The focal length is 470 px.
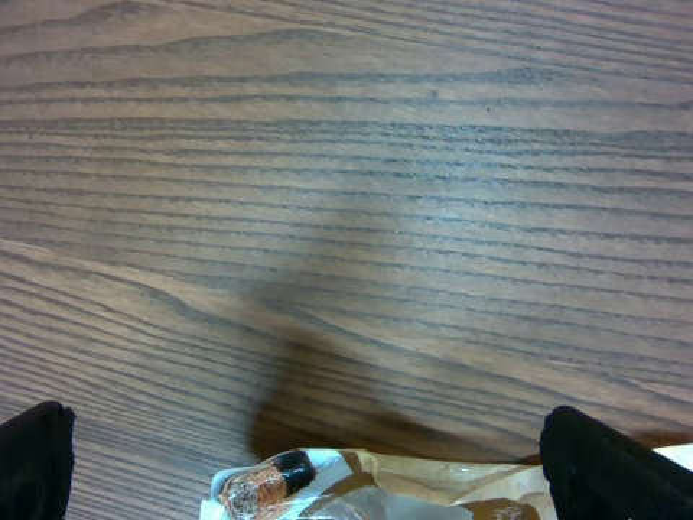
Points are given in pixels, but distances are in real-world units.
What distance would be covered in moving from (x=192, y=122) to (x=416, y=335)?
0.446 ft

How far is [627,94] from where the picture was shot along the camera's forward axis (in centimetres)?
19.8

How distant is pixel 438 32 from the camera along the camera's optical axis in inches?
7.90

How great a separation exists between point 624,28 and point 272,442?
0.230 metres

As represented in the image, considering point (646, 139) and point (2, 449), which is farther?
point (646, 139)

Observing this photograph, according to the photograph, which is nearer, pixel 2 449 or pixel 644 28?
pixel 2 449

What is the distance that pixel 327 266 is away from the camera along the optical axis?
0.203m

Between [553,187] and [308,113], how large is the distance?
0.355 ft

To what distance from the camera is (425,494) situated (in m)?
0.196

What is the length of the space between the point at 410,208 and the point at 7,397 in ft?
0.673

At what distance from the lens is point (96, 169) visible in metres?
0.206

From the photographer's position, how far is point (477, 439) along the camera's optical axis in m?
0.201

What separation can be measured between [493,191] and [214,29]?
14.1cm

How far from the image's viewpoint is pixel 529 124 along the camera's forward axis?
7.86 inches

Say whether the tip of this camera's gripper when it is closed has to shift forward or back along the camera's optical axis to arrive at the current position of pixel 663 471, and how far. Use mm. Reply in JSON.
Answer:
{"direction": "back", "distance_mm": 25}

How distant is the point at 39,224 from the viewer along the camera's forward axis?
0.208 m

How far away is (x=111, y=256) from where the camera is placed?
0.207 meters

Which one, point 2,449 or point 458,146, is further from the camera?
point 458,146

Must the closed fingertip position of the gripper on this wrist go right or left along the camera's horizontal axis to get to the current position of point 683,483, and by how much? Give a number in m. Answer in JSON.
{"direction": "right", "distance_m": 0.052}

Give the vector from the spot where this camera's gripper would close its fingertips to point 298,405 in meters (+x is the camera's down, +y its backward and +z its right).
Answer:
(0.029, -0.109, -0.016)

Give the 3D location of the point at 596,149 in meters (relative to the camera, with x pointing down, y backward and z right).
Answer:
(-0.046, -0.199, 0.103)

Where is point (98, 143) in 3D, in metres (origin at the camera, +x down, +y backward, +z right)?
(-0.053, -0.206, -0.113)

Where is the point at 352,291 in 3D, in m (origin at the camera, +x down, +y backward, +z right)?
(0.013, -0.203, 0.002)

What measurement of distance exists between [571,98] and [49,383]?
0.262 m

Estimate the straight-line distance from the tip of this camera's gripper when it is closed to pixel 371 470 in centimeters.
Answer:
9.8
